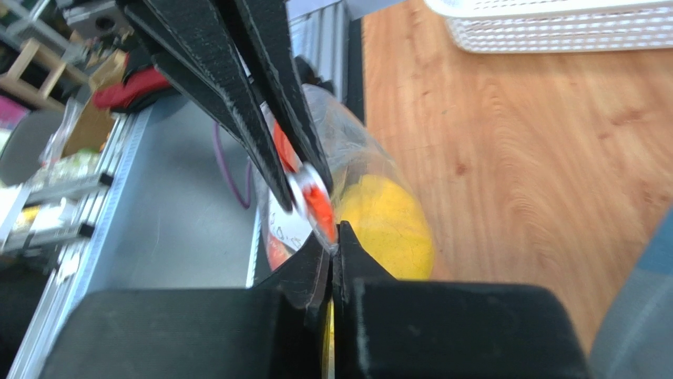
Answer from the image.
how far away is pixel (31, 100) from the camera in this shot
(Unit: cm) Reply in plain English. The distance from the camera to pixel (31, 100) is 290.1 centimeters.
Camera distance of pixel (604, 137) in cm? Reply in plain English. From where the picture was taken, pixel (604, 137) is about 34.5 centimeters away.
What is the depth value of pixel (438, 246) in cm? Reply in plain English. Pixel (438, 246) appears at a camera distance of 36.6 centimeters.
Compared to pixel (632, 273), how much farther from the lens is pixel (467, 137) in cm? Reply in plain English. Depth-wise, pixel (467, 137) exceeds pixel (632, 273) by 18.0 centimeters.
Work out how far pixel (417, 303) is from the camera's viewpoint. (Unit: cm) Reply in plain English. Pixel (417, 303) lies at roughly 3.3 centimeters from the camera.
How far off is pixel (478, 109) from whoever took this picture in cm? Reply in plain English. Along the camera's viewing axis, pixel (478, 109) is 42.1 centimeters out.
